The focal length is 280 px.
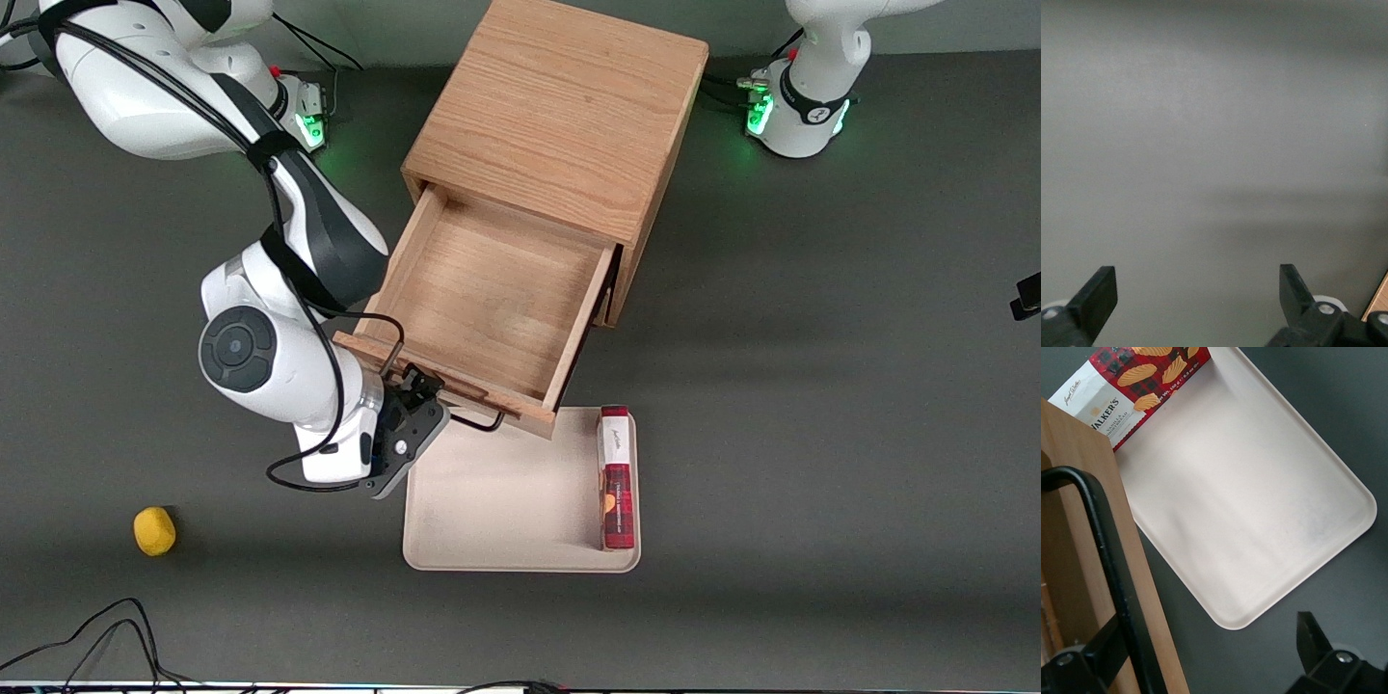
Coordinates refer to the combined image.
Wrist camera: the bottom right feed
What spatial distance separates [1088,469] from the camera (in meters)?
0.20

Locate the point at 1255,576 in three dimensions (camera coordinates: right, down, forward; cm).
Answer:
(5.7, 7.8, 38.4)

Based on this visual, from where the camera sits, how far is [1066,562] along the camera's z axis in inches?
5.90

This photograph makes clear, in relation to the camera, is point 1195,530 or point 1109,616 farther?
point 1195,530

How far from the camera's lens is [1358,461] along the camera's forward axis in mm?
356

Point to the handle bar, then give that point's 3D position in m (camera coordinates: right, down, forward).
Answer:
(1109,557), at (-0.046, 0.016, 0.125)

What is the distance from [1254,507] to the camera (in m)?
0.38

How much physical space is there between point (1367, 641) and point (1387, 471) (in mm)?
226

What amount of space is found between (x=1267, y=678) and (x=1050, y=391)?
1.794 feet

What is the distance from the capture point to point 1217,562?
1.295ft

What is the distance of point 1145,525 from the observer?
0.42 meters

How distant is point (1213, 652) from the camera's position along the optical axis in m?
0.40

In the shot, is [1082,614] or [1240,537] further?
[1240,537]

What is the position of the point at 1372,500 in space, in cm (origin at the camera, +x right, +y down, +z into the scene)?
(20.2, -2.6, 34.4)

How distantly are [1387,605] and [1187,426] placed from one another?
366 mm

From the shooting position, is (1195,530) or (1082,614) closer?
(1082,614)

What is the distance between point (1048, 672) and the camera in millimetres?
94

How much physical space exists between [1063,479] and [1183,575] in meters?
0.28
